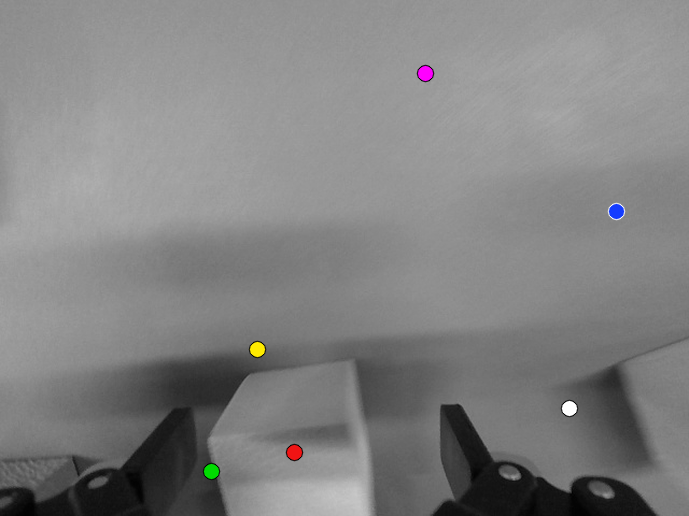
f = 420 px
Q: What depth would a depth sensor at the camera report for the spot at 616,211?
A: 19.7 cm
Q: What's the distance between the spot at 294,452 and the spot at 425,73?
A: 17.5 cm
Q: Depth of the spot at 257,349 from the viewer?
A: 22.5 cm
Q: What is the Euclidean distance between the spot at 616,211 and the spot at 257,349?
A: 19.2 cm
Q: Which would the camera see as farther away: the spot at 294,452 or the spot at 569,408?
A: The spot at 569,408
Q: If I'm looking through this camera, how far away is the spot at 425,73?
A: 19.3 cm
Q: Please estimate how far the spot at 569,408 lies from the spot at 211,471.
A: 20.2 cm
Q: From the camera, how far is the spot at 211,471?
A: 24.0 cm
